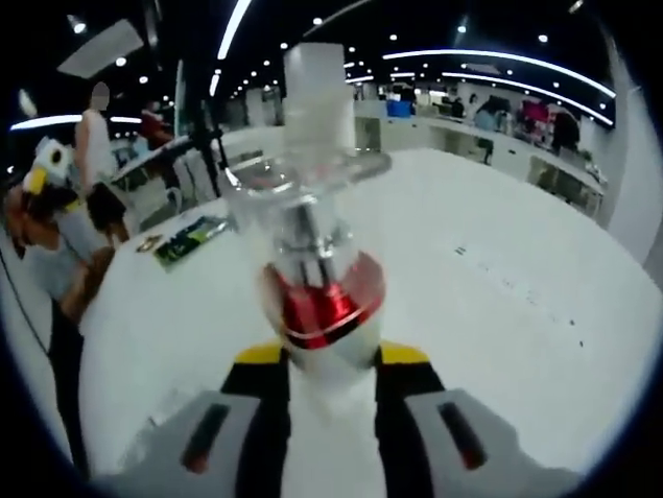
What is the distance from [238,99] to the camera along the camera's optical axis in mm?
3965

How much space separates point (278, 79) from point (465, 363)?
580.8cm

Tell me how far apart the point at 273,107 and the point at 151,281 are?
5.443 meters

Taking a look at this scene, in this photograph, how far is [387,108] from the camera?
2.377m

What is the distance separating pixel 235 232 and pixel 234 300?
0.532ft

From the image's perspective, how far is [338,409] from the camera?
0.132 metres

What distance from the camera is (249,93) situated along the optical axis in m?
3.967

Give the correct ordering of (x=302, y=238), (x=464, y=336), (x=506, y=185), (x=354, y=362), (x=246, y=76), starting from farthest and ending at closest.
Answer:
(x=246, y=76) → (x=506, y=185) → (x=464, y=336) → (x=354, y=362) → (x=302, y=238)

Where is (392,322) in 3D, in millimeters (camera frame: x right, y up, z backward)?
(57, -69, -193)

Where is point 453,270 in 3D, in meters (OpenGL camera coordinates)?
(0.148, -0.027, -0.236)

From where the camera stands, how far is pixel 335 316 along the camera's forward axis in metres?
0.069

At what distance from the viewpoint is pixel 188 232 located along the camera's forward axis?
0.370 m

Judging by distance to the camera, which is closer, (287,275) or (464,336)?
(287,275)

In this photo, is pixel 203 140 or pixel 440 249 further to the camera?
pixel 203 140

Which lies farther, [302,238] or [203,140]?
[203,140]

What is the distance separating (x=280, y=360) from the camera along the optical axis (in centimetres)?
9.0

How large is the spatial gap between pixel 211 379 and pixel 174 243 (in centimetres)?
30.0

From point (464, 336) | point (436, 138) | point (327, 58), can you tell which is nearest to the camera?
point (464, 336)

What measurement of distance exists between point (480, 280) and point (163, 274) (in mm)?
458

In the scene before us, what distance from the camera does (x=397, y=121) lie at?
2.259m

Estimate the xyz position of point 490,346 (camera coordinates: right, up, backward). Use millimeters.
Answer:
(148, -92, -150)

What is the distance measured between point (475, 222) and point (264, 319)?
0.354 metres

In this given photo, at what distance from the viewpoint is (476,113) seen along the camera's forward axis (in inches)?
85.65
